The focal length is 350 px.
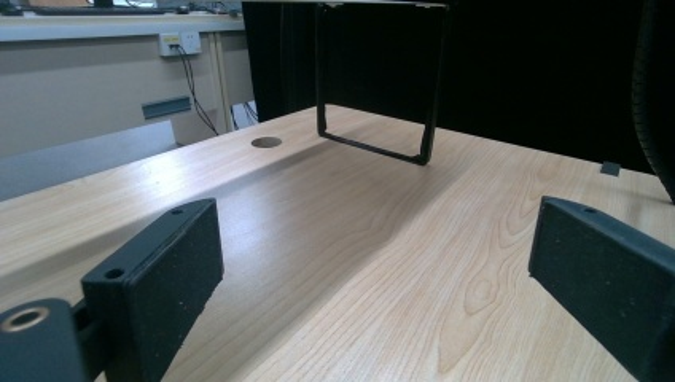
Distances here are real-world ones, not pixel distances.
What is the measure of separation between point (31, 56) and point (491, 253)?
165.6cm

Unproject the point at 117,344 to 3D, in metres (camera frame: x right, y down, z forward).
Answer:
(-0.039, 0.027, 0.060)

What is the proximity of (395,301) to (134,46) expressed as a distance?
1.697 metres

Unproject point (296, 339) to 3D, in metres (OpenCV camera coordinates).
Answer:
(-0.030, 0.110, 0.255)

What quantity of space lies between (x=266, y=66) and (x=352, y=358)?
1.617 meters

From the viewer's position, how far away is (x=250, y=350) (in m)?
0.248

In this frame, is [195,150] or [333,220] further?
[195,150]

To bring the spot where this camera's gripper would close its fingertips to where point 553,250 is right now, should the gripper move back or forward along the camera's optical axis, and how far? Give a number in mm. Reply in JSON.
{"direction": "back", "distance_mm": 25}

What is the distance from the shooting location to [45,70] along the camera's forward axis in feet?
4.250

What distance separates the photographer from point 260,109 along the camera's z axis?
5.785ft

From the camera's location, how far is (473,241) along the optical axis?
357 mm

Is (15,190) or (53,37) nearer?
(53,37)

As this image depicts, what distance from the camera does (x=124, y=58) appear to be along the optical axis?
1487mm

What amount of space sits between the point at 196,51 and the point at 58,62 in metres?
0.569

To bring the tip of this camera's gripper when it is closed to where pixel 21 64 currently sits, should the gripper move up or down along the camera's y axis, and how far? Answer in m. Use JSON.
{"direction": "up", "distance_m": 0.465}

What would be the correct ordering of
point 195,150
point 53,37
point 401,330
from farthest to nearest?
point 53,37 > point 195,150 > point 401,330

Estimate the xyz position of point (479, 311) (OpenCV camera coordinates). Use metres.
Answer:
(0.114, 0.096, 0.277)

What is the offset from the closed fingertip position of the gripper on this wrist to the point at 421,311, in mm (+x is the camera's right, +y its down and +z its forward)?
(57, 88, 163)

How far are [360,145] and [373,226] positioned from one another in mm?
240

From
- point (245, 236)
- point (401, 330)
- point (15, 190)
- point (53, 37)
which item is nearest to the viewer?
point (401, 330)

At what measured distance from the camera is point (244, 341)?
0.254m

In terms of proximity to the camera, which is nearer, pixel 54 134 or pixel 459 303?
pixel 459 303

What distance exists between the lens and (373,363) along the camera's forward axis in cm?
23.9

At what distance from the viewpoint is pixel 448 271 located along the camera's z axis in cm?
31.8

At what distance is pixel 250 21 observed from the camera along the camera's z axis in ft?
5.162

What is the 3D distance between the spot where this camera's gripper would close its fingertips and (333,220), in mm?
280
